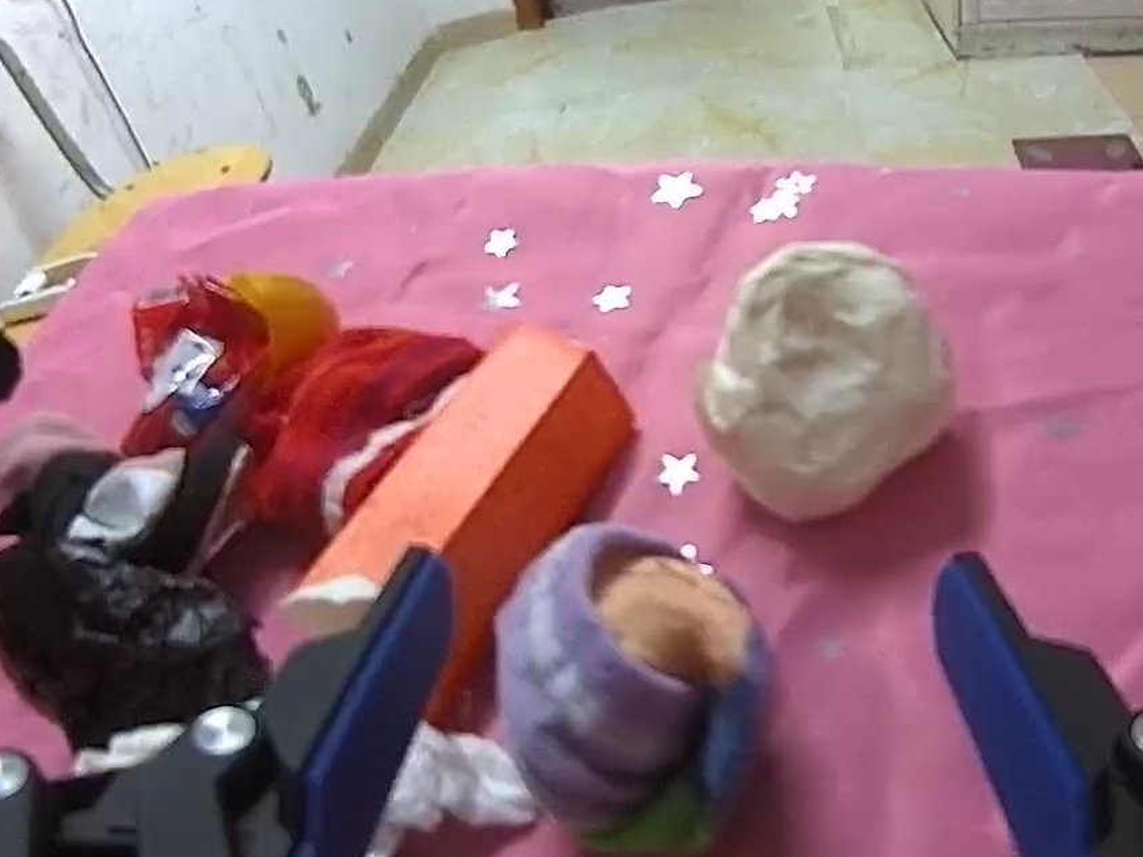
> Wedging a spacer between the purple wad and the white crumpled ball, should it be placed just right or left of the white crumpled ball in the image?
left
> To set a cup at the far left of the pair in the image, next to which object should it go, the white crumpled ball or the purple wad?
the purple wad
